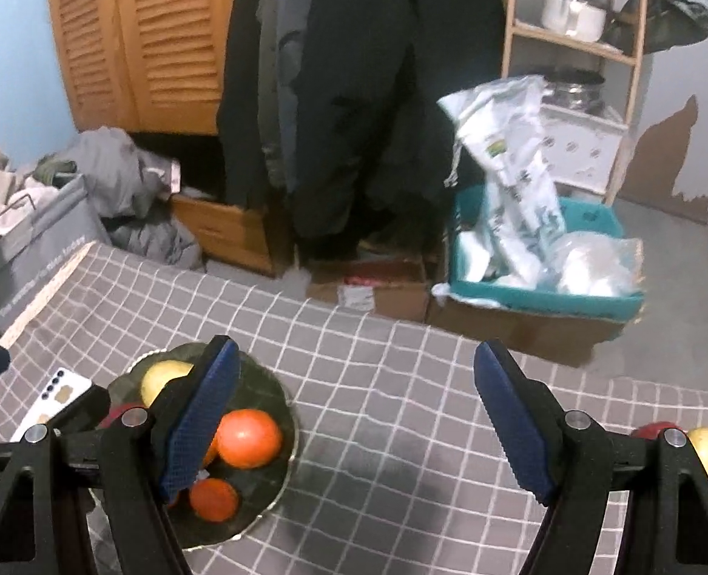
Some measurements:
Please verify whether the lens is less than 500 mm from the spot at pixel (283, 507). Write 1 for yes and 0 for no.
1
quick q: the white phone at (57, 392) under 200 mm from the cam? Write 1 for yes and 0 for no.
0
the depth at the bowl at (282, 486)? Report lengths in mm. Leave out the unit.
287
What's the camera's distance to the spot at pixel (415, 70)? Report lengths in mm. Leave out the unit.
518
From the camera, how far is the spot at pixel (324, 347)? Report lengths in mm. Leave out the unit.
441
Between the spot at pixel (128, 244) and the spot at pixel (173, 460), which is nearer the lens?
spot at pixel (173, 460)
